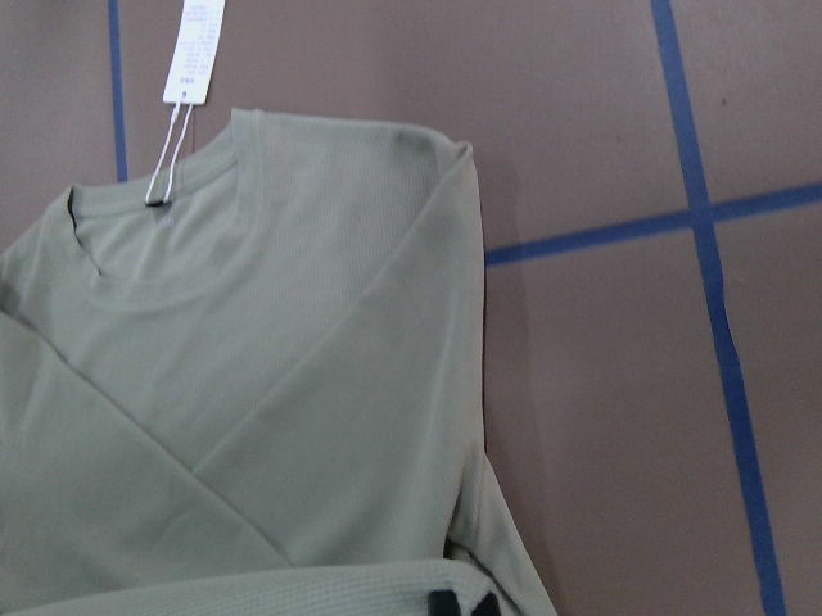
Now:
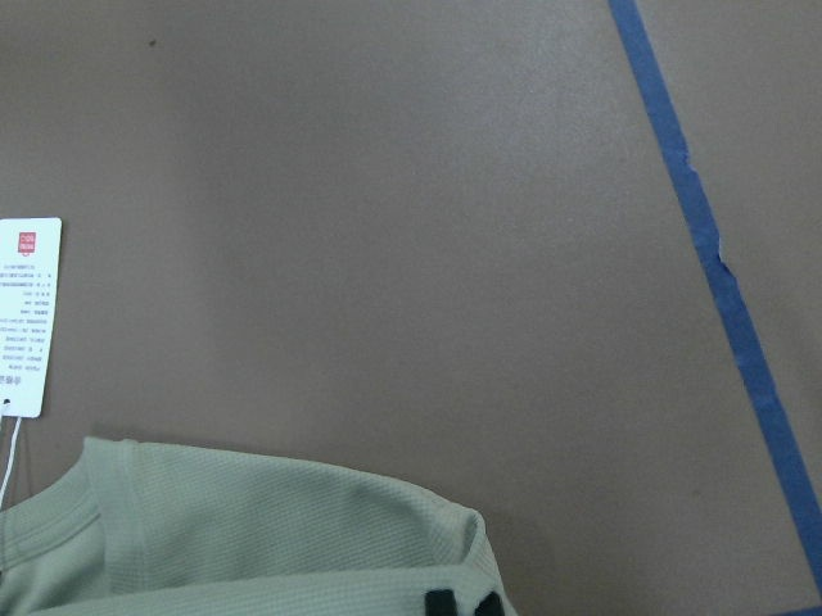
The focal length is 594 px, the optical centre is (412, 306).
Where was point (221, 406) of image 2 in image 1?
[320, 93]
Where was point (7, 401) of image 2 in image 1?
[184, 93]
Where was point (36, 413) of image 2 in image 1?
[202, 101]
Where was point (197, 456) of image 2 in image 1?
[301, 121]
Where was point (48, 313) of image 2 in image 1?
[215, 37]
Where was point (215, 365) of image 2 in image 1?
[319, 66]
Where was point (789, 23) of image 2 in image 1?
out of view
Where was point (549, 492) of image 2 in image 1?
[528, 143]
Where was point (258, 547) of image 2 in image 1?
[333, 176]
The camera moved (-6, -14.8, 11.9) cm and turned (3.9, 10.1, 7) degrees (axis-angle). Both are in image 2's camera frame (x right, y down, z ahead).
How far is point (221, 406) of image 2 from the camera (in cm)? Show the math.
Match in image 1: (320, 93)
Lens distortion: small
Without the rotation = (320, 93) rotated by (-3.9, -10.1, -7) degrees = (188, 148)
Disparity in y = 148 - 406 = -258 px
Pixels from centre = 148 - 306 = -158 px
Depth = (focal length * move down - pixels from centre * move ahead) / disparity = (594 * (-14.8) - (-158) * 11.9) / (-258) = (-8791.2 - (-1880.2)) / (-258) = -6911 / (-258) = 26.8 cm
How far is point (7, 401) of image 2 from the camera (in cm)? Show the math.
Match in image 1: (184, 93)
Lens distortion: small
Without the rotation = (184, 93) rotated by (-3.9, -10.1, -7) degrees = (36, 158)
Disparity in y = 158 - 401 = -243 px
Pixels from centre = 158 - 306 = -148 px
Depth = (focal length * move down - pixels from centre * move ahead) / disparity = (594 * (-14.8) - (-148) * 11.9) / (-243) = (-8791.2 - (-1761.2)) / (-243) = -7030 / (-243) = 28.9 cm
